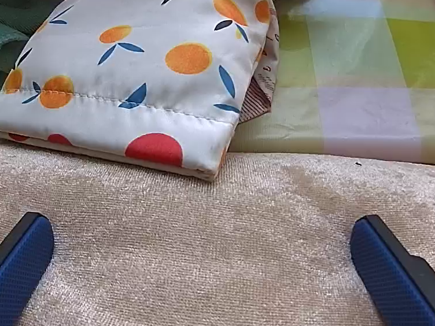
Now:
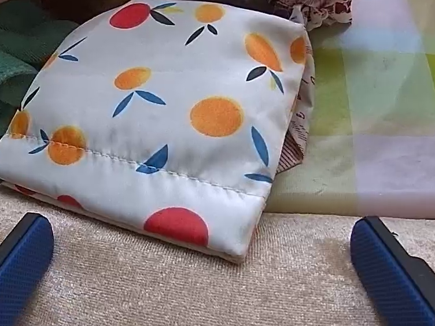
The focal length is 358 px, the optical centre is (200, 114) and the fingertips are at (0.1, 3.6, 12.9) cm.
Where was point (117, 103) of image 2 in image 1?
[101, 53]
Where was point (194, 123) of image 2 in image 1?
[168, 64]
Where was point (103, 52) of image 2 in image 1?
[89, 15]
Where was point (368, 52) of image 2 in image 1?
[331, 17]
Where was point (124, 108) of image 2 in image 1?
[108, 58]
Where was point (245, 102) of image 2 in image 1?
[213, 46]
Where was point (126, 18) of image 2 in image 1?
out of view
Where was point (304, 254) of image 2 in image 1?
[272, 177]
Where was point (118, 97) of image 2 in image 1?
[102, 49]
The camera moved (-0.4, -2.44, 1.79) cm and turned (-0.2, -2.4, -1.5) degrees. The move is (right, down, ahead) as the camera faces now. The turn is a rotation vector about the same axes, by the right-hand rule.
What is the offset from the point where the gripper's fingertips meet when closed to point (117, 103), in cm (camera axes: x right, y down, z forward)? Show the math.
In image 1: (101, 53)
Lens distortion: small
With the camera's turn undone = (101, 53) rotated by (0.2, 2.4, 1.5) degrees = (119, 50)
Disparity in y = 50 - 103 = -53 px
Pixels from centre = 50 - 114 = -64 px
Depth = (focal length * move down - pixels from centre * move ahead) / disparity = (358 * (-2.44) - (-64) * 1.79) / (-53) = (-873.52 - (-114.56)) / (-53) = -758.96 / (-53) = 14.3 cm
Right of the camera = (x - centre x) * depth / focal length = (117 - 200) * 14.3 / 358 = -3.3 cm
Down from the camera = (y - centre y) * depth / focal length = (103 - 114) * 14.3 / 358 = -0.4 cm
Offset = (right, down, depth) - fingertips = (-3.3, -0.4, 14.3) - (0.1, 3.6, 12.9) = (-3.4, -4.0, 1.4) cm
Between the fingers? no
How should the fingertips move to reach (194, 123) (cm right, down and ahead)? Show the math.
In image 1: (168, 64)
Lens distortion: small
With the camera's turn undone = (168, 64) rotated by (0.2, 2.4, 1.5) degrees = (184, 62)
Disparity in y = 62 - 123 = -61 px
Pixels from centre = 62 - 114 = -52 px
Depth = (focal length * move down - pixels from centre * move ahead) / disparity = (358 * (-2.44) - (-52) * 1.79) / (-61) = (-873.52 - (-93.08)) / (-61) = -780.44 / (-61) = 12.8 cm
Right of the camera = (x - centre x) * depth / focal length = (194 - 200) * 12.8 / 358 = -0.2 cm
Down from the camera = (y - centre y) * depth / focal length = (123 - 114) * 12.8 / 358 = 0.3 cm
Offset = (right, down, depth) - fingertips = (-0.2, 0.3, 12.8) - (0.1, 3.6, 12.9) = (-0.3, -3.3, -0.1) cm
Between the fingers? no
